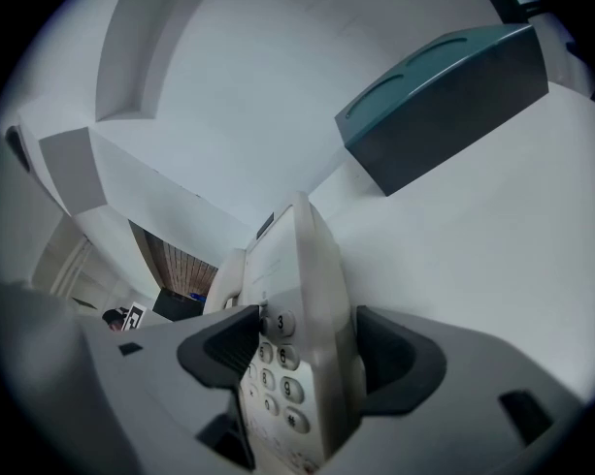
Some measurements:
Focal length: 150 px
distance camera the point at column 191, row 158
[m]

0.300 meters

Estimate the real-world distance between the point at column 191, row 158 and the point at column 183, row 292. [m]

2.484 meters

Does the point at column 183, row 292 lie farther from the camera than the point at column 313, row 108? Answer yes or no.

yes

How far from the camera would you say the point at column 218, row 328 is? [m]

0.057 meters

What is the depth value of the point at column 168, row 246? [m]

0.905 meters

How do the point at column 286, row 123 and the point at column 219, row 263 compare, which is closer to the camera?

the point at column 286, row 123

